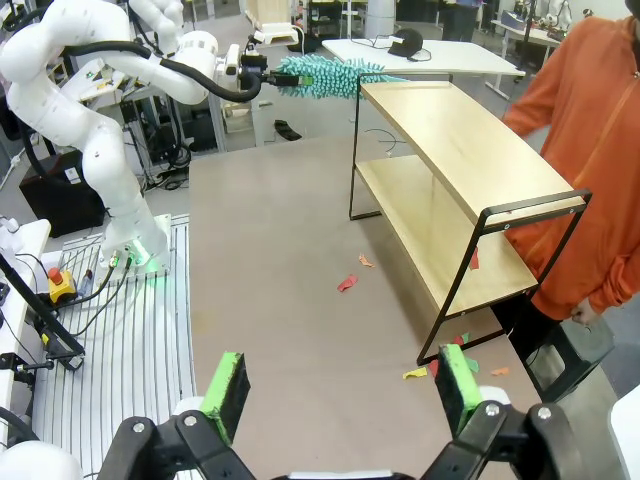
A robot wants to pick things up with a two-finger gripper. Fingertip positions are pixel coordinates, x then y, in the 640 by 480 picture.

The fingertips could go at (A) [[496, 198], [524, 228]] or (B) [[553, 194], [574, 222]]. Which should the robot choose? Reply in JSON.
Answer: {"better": "A", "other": "off_balance"}

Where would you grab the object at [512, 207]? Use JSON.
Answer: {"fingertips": [[513, 194], [534, 225]]}

